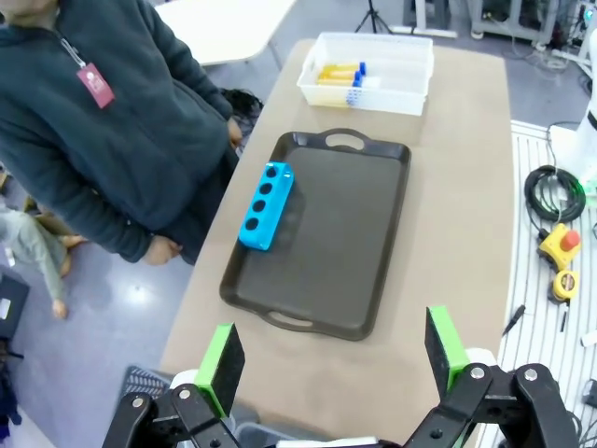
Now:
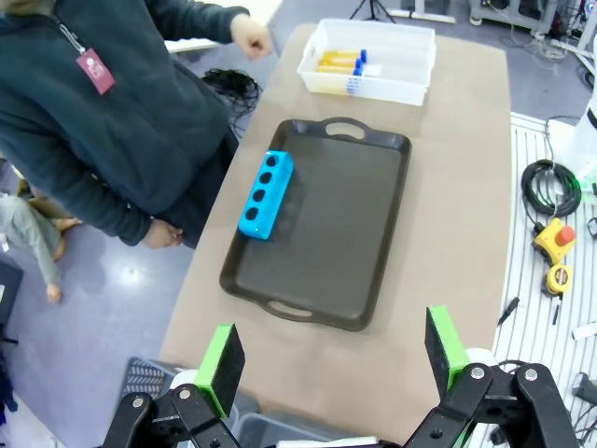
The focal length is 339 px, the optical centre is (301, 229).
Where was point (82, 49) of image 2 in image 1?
[82, 64]
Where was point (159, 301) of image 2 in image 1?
[164, 318]
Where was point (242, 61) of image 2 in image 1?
[247, 80]
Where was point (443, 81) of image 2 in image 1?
[442, 91]
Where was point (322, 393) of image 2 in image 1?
[323, 404]
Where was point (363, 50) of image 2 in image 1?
[362, 63]
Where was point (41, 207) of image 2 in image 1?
[48, 224]
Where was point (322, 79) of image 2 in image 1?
[321, 92]
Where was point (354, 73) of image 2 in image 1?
[354, 84]
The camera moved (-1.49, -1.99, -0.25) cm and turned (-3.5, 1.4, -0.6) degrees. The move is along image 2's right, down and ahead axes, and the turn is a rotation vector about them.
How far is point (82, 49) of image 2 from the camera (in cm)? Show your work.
In image 1: (82, 64)
Lens distortion: too large to triangulate
Depth by eye ≈ 45.2 cm
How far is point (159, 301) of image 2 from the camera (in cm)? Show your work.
In image 1: (164, 318)
Lens distortion: too large to triangulate
Depth by eye ≈ 167.7 cm
